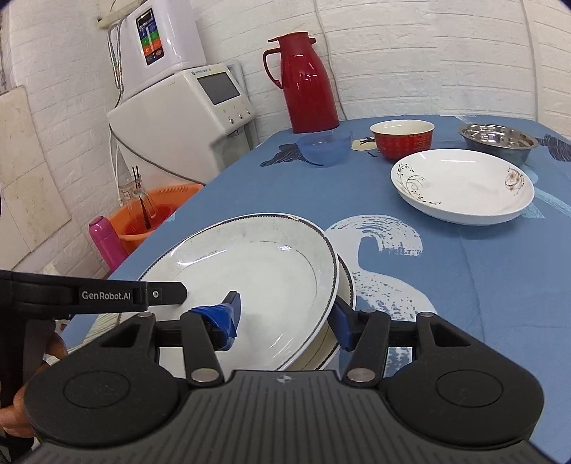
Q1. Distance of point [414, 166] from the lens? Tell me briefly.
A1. The picture puts point [414, 166] at a depth of 12 inches.

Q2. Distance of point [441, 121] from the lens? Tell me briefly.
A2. The picture puts point [441, 121] at a depth of 22 inches.

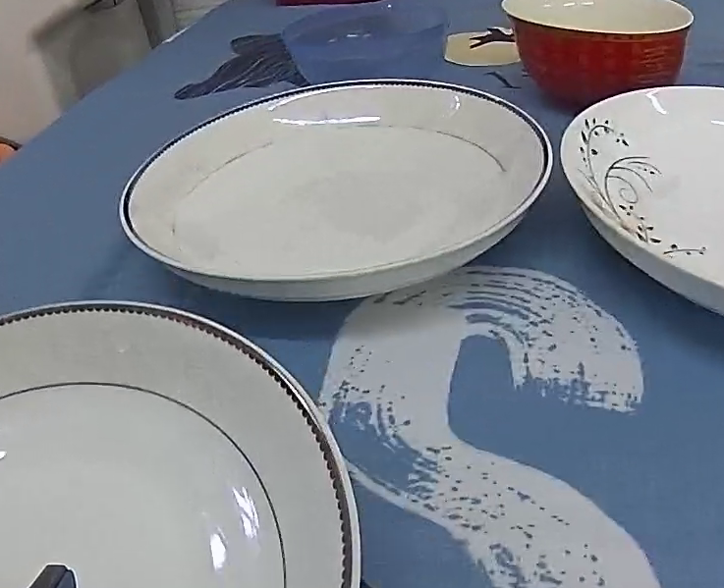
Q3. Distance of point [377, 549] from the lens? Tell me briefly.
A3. The picture puts point [377, 549] at a depth of 7 inches.

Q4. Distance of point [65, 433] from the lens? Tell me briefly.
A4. The picture puts point [65, 433] at a depth of 7 inches.

